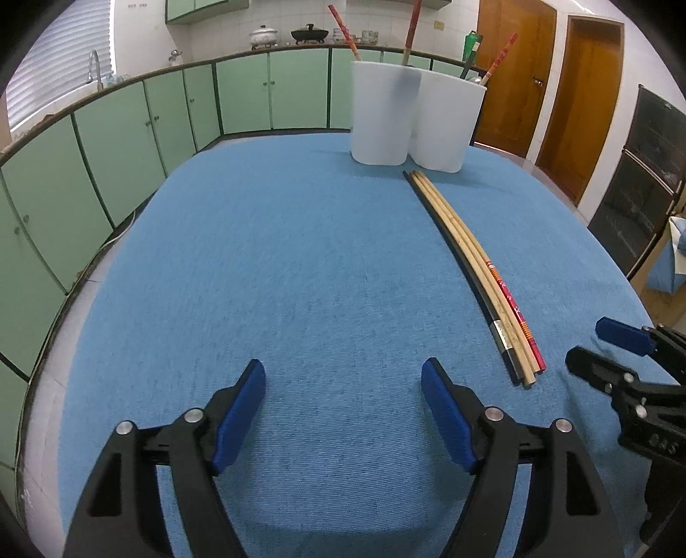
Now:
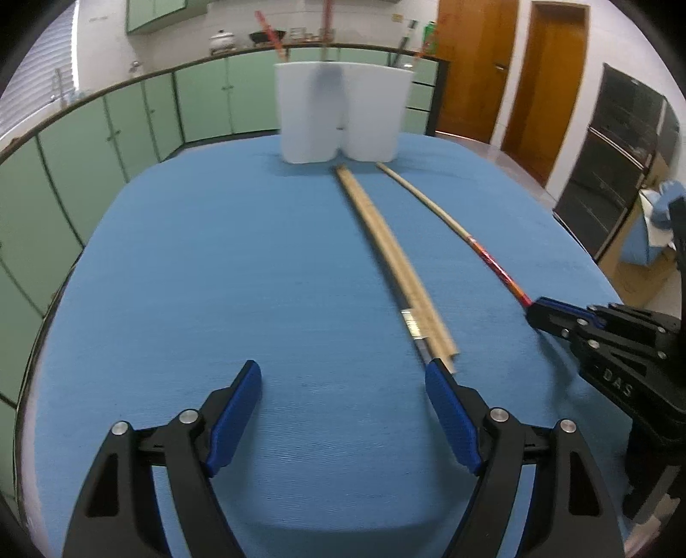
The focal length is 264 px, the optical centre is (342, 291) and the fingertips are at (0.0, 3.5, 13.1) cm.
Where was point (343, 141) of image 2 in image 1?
[412, 147]
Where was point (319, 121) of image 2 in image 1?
[394, 125]
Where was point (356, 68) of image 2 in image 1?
[431, 75]
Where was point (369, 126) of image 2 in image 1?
[439, 135]
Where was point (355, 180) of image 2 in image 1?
[434, 188]
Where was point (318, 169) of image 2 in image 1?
[389, 173]
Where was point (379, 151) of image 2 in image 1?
[446, 161]
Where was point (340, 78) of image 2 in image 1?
[419, 84]
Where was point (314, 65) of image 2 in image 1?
[395, 69]
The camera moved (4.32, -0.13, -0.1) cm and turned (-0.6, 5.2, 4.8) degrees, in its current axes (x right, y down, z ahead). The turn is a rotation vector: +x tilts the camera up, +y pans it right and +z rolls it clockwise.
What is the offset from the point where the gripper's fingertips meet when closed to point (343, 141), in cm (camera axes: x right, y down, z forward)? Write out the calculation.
Match in image 1: (412, 147)
Lens distortion: too large to triangulate
Estimated depth ≈ 28.2 cm
Right of the camera ≈ 0.2 cm
Down from the camera ≈ -18.2 cm
From the fingertips = (right, down, depth) − fingertips = (0.2, -18.2, 28.2) − (0.0, 3.5, 13.1) = (0.2, -21.7, 15.1) cm
Between the fingers? no
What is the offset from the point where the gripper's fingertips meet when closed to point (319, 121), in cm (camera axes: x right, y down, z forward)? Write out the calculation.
Match in image 1: (394, 125)
Lens distortion: too large to triangulate
Estimated depth ≈ 23.6 cm
Right of the camera ≈ -2.4 cm
Down from the camera ≈ -18.1 cm
From the fingertips = (right, down, depth) − fingertips = (-2.4, -18.1, 23.6) − (0.0, 3.5, 13.1) = (-2.4, -21.6, 10.5) cm
Between the fingers? no
